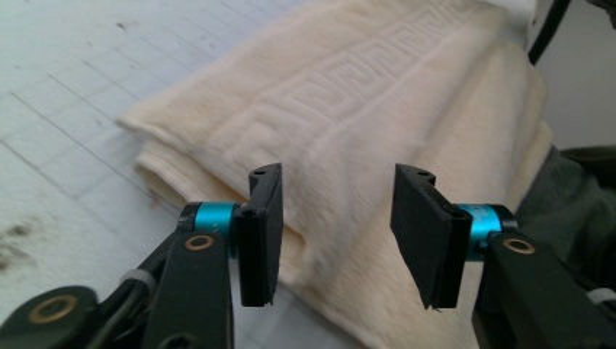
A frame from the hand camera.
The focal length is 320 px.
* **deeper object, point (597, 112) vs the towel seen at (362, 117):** Point (597, 112)
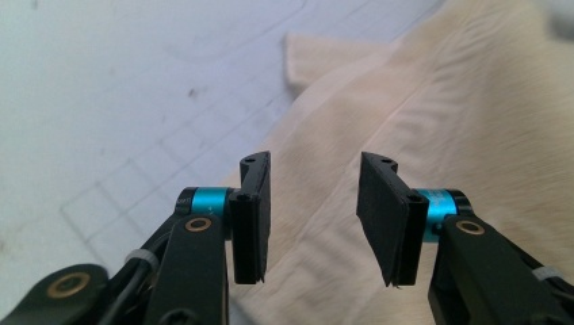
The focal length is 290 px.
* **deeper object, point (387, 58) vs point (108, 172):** Point (387, 58)
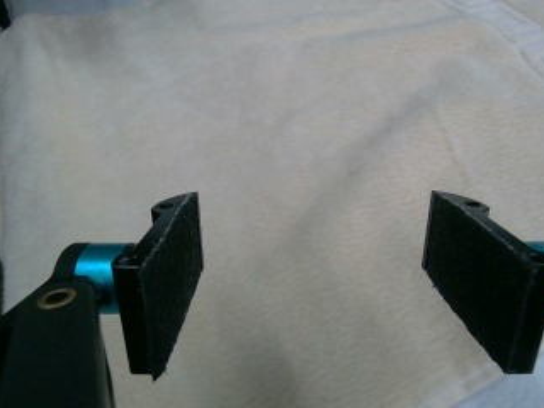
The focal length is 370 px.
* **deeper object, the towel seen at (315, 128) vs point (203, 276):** The towel seen at (315, 128)
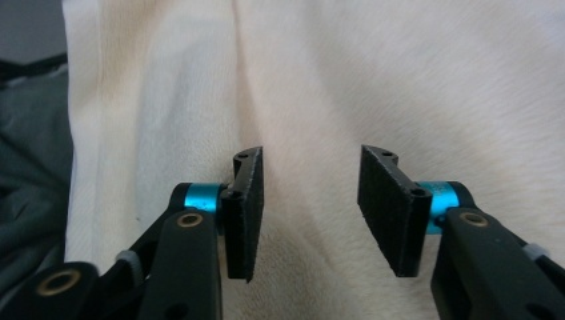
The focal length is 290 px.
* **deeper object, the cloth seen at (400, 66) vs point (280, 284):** The cloth seen at (400, 66)
